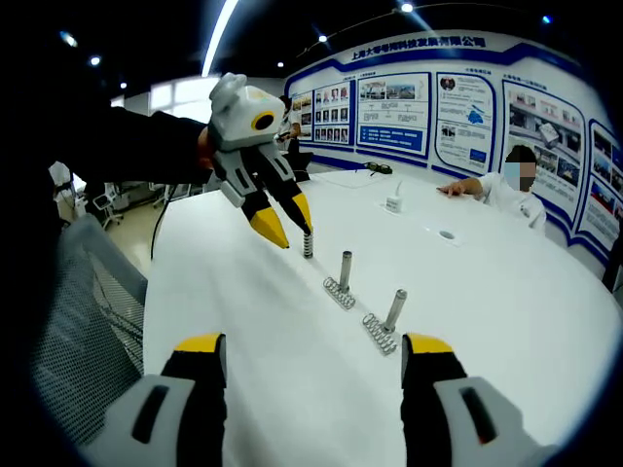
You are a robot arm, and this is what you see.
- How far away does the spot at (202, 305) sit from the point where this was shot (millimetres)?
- 229 mm
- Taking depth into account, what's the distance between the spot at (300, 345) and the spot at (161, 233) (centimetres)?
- 44.4 cm
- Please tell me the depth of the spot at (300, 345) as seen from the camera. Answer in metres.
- 0.191 m
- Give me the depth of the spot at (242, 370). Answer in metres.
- 0.160 m
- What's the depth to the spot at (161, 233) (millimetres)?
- 405 mm
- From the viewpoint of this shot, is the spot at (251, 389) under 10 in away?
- yes
